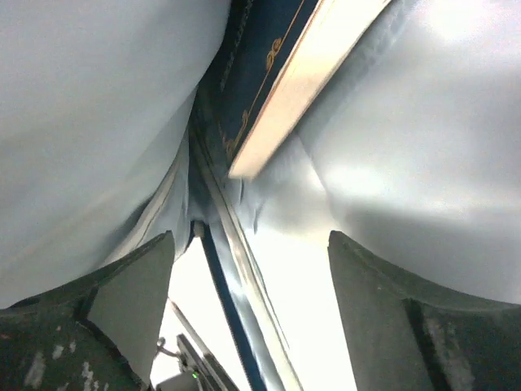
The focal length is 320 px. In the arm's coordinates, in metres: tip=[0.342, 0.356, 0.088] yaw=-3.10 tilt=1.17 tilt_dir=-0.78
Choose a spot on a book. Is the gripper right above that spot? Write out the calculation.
Book: at (282, 48)
Spot straight below the gripper: (324, 226)
Gap right in the picture ≈ 0.018 m, after correcting for the viewing angle (in raw pixels, the point is left of the landing spot)
Gap up in the picture ≈ 0.080 m
Picture right, in the arm's axes = (cos(yaw), sin(yaw)) = (cos(-3.10), sin(-3.10)) = (-0.999, -0.042)
Picture up, in the arm's axes = (-sin(yaw), cos(yaw)) = (0.042, -0.999)
Move = gap right · picture right + gap up · picture up = 0.018 · (-0.999, -0.042) + 0.080 · (0.042, -0.999) = (-0.015, -0.081) m
Goal = tip + move = (0.342, 0.356) + (-0.015, -0.081) = (0.327, 0.275) m
Distance to move = √((-0.015)² + (-0.081)²) = 0.082 m
Lined up (within 0.02 m)? 0.082 ≥ 0.02, so no
